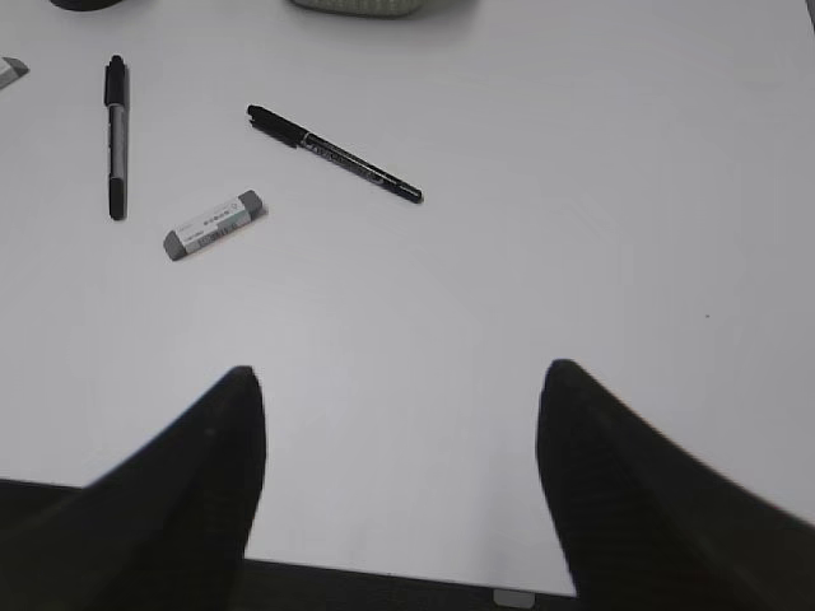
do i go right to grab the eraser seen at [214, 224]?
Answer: No.
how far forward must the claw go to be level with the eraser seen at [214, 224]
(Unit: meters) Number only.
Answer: 0.269
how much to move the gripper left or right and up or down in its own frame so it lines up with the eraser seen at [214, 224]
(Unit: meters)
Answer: left 0.112 / down 0.055
